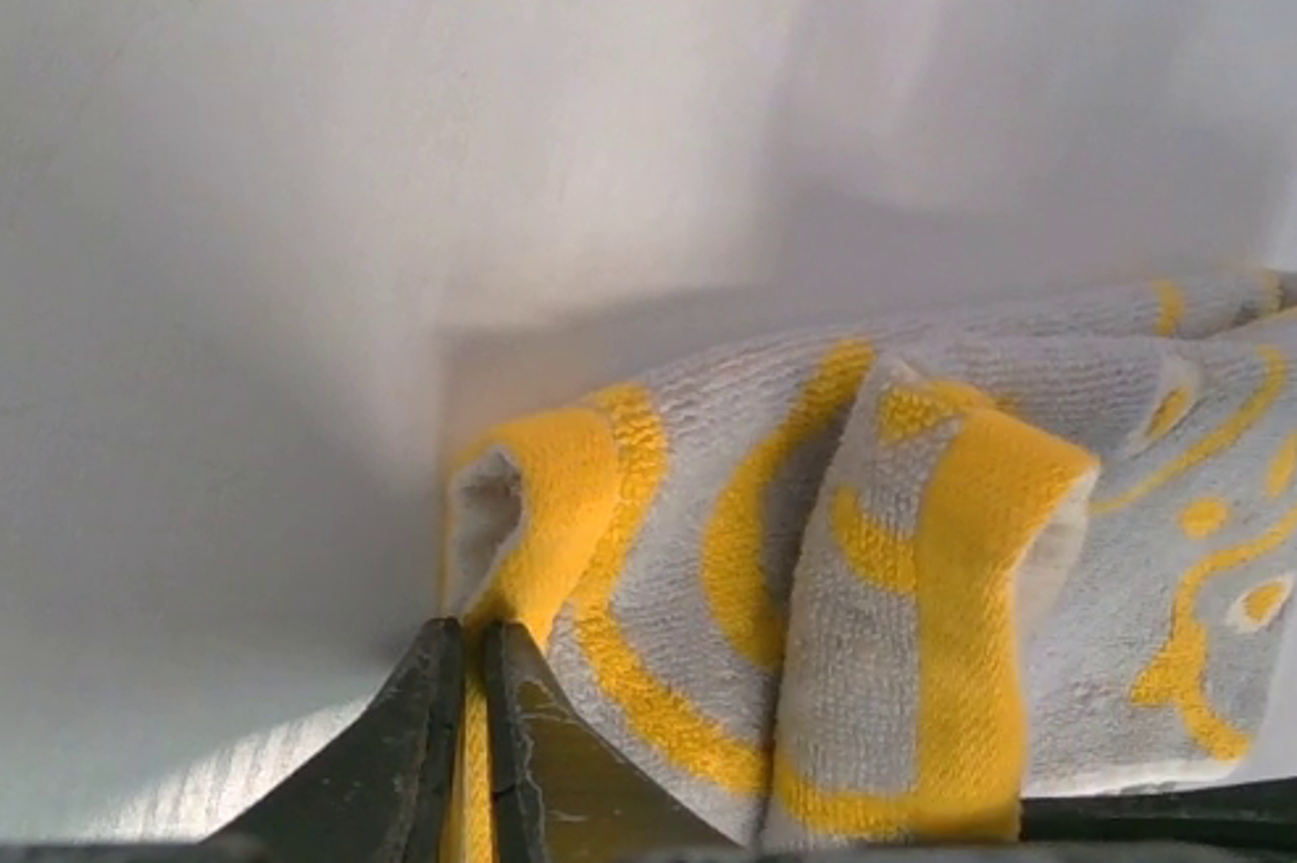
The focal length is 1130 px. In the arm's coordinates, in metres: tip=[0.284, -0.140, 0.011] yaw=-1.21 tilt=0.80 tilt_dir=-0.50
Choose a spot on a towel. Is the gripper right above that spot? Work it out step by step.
Towel: at (885, 553)
Going straight down, the gripper lands at: (462, 639)
Error right in the picture ≈ 0.055 m
Error up in the picture ≈ 0.007 m
Picture right, in the arm's axes = (cos(yaw), sin(yaw)) = (cos(-1.21), sin(-1.21)) = (0.353, -0.936)
Picture up, in the arm's axes = (-sin(yaw), cos(yaw)) = (0.936, 0.353)
Move = error right * picture right + error up * picture up = 0.055 * (0.353, -0.936) + 0.007 * (0.936, 0.353) = (0.026, -0.049) m
Goal = tip + move = (0.284, -0.140) + (0.026, -0.049) = (0.310, -0.189) m
Length of the move = sqrt(0.026^2 + (-0.049)^2) = 0.055 m
Lined up (within 0.02 m)? 0.055 >= 0.02, so no
